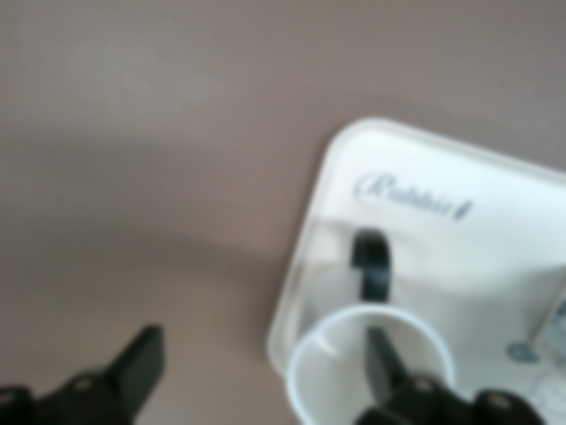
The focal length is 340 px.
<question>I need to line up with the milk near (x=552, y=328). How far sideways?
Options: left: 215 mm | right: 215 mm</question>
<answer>right: 215 mm</answer>
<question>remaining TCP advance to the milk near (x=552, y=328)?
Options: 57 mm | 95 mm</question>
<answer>95 mm</answer>
